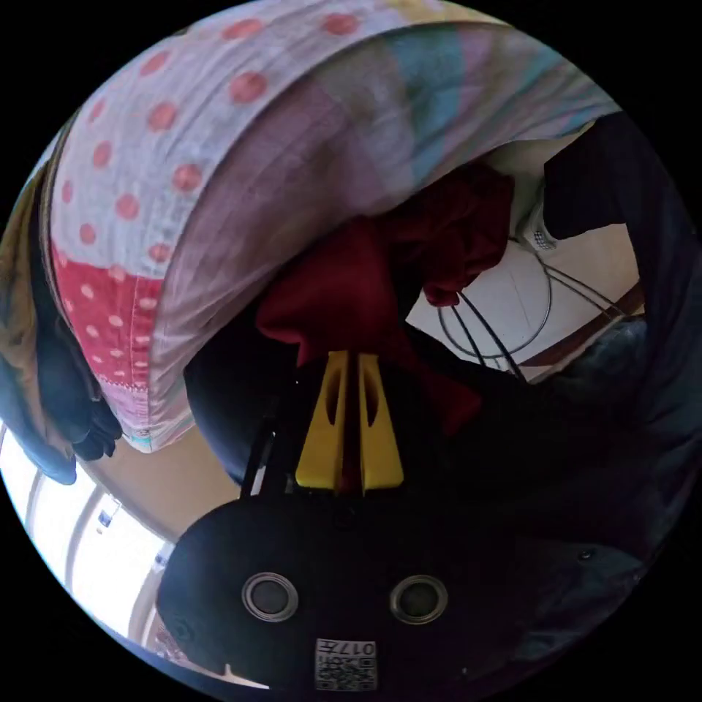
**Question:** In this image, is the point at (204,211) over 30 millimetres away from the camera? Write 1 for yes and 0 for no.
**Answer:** 1

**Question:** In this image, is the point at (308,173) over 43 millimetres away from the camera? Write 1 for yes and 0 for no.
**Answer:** 1

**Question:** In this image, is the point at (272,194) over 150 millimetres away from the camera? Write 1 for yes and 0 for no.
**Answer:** 0

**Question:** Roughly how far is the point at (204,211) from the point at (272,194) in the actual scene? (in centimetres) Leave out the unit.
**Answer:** 2.9

